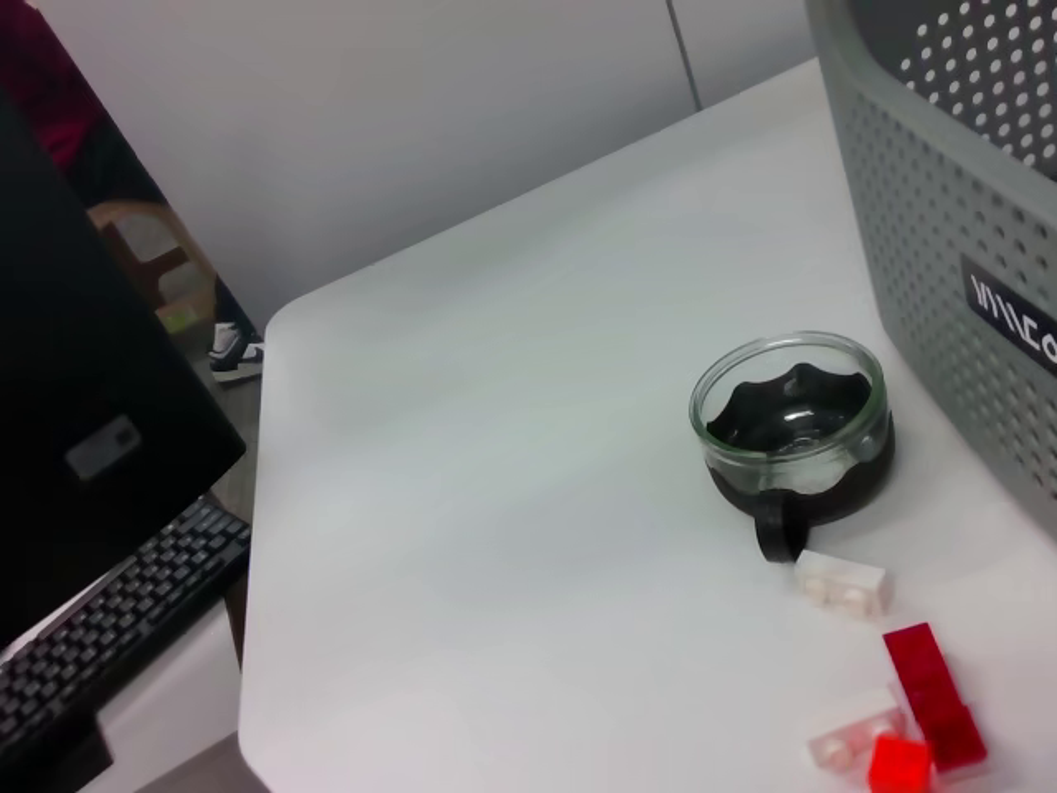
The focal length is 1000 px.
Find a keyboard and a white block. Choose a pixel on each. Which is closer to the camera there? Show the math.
Keyboard: at (63, 676), depth ≈ 78.0 cm
White block: at (853, 587), depth ≈ 35.4 cm
Comparison: 35.4 < 78.0
Answer: white block
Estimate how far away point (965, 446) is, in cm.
39.6
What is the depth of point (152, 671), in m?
0.783
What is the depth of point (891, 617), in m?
0.351
